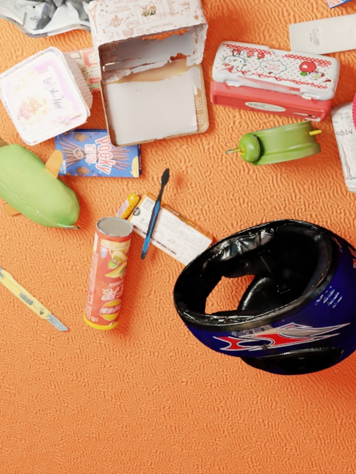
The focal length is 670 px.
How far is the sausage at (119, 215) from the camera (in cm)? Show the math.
Edge pixels: (138, 194), (94, 254)
Actual size across the line of sight ≈ 14.1 cm
Size in pixels = √((138 - 94)² + (254 - 194)²) = 74 px
Distance from the camera = focal length · actual size / size in pixels = 670 · 14.1 / 74 = 127.7 cm
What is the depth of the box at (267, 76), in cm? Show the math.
Edge pixels: (212, 70), (335, 90)
Actual size across the line of sight ≈ 20.6 cm
Size in pixels = √((335 - 212)² + (90 - 70)²) = 125 px
Distance from the camera = focal length · actual size / size in pixels = 670 · 20.6 / 125 = 110.4 cm
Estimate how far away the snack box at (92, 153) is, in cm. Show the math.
Edge pixels: (55, 148), (139, 148)
Actual size across the line of sight ≈ 15.5 cm
Size in pixels = 139 - 55 = 84 px
Distance from the camera = focal length · actual size / size in pixels = 670 · 15.5 / 84 = 123.6 cm
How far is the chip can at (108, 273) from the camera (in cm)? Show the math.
Edge pixels: (115, 217), (99, 329)
Actual size across the line of sight ≈ 21.5 cm
Size in pixels = √((115 - 99)² + (329 - 217)²) = 113 px
Distance from the camera = focal length · actual size / size in pixels = 670 · 21.5 / 113 = 127.5 cm
